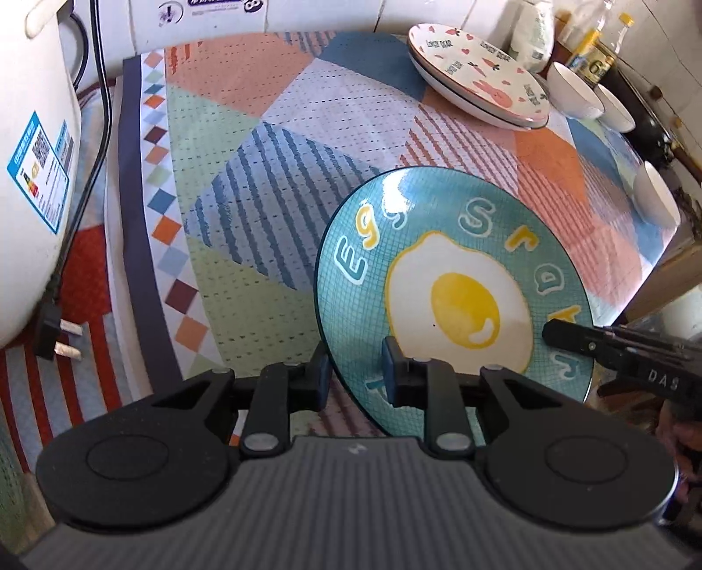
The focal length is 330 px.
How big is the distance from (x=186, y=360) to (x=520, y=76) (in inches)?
19.68

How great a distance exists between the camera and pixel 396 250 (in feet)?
0.626

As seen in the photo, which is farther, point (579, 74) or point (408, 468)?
point (579, 74)

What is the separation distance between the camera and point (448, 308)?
189 mm

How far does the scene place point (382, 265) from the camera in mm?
184

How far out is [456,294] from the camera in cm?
19.5

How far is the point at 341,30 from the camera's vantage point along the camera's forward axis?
12.98 inches

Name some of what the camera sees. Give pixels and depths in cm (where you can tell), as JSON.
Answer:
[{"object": "loose plug", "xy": [48, 333]}, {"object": "patterned tablecloth", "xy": [272, 184], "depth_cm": 22.2}, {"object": "teal plate", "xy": [461, 281], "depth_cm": 19.9}]

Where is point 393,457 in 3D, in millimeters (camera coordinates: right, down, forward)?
(8, 36, 55)

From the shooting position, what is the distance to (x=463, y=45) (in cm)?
36.2

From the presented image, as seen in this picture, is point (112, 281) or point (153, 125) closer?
point (112, 281)

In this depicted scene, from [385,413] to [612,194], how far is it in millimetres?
467

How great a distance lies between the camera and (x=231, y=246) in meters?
0.196

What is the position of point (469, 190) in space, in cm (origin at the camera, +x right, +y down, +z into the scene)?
(7.9, -5.5, 21.1)

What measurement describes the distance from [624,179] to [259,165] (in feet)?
1.878

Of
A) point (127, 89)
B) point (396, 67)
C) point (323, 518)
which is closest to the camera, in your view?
point (323, 518)

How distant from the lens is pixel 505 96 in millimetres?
343

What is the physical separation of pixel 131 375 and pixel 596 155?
62.6 centimetres
